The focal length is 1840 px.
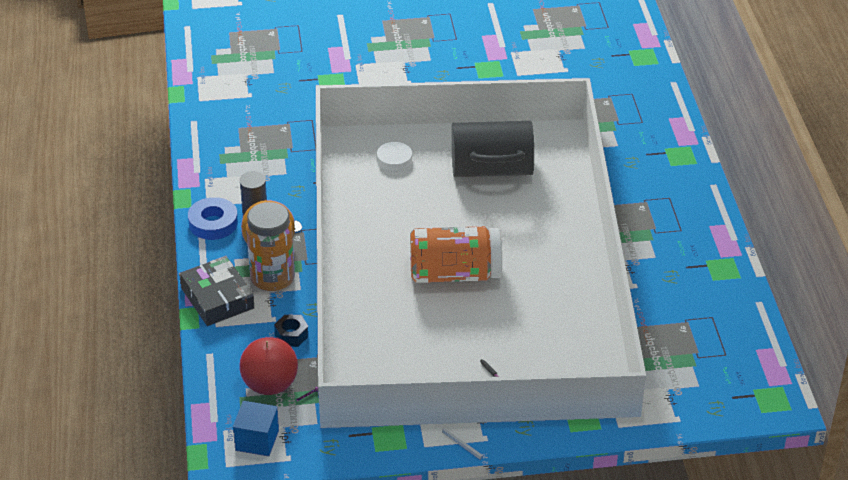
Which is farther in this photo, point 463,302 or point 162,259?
point 162,259

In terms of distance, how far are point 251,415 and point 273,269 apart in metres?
0.259

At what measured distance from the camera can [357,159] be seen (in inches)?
104.74

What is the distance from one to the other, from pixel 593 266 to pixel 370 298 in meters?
0.308

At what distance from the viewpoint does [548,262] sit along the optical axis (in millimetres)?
2499

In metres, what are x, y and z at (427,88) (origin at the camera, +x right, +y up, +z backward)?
(0.005, 0.221, -2.678)

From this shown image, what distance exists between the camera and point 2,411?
3137 millimetres

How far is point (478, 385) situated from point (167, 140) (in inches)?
62.99

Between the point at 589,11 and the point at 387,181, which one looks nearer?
the point at 387,181

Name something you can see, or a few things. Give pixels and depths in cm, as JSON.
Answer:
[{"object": "jar", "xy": [270, 246], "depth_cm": 239.8}, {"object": "mug", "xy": [492, 148], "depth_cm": 257.9}]

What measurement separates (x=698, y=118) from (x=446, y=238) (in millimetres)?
523

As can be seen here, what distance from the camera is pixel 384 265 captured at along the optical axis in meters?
2.493

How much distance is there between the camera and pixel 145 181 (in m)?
3.588

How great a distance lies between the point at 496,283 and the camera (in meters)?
2.468

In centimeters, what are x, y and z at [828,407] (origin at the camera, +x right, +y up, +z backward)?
(49.9, -20.6, -226.3)

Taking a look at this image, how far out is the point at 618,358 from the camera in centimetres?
236.4

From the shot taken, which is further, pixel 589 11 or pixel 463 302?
pixel 589 11

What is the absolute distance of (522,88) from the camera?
2.687 m
